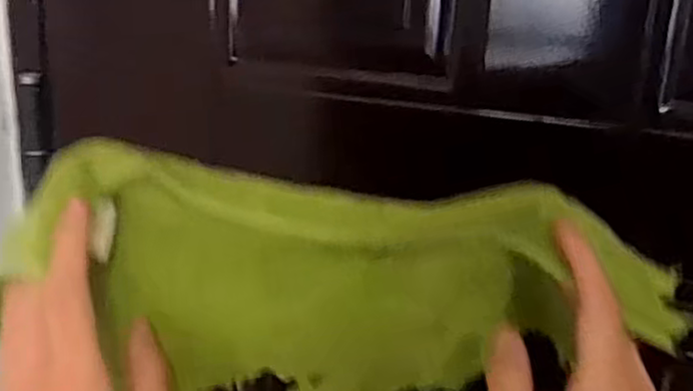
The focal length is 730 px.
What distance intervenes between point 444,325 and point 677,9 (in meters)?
0.25

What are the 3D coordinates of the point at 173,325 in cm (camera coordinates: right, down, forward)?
(-9.1, 6.6, 37.6)

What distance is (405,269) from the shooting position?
0.39m

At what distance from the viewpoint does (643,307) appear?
35.4cm

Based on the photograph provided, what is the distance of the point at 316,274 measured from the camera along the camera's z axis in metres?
0.39

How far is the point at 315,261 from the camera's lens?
1.257 feet

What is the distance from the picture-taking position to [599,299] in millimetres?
336

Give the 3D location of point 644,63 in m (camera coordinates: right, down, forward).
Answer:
(0.190, -0.087, 0.491)

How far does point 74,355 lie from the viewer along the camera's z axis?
0.29 m

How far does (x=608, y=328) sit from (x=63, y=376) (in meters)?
0.23

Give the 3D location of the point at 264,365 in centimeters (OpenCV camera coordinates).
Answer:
(-4.7, 9.1, 40.0)

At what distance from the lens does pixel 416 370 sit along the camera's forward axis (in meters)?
0.44

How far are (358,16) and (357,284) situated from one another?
1.002 ft

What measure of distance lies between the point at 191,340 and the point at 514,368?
0.524 feet

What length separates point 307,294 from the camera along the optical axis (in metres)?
0.39

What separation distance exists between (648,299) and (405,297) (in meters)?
0.12

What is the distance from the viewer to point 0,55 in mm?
619
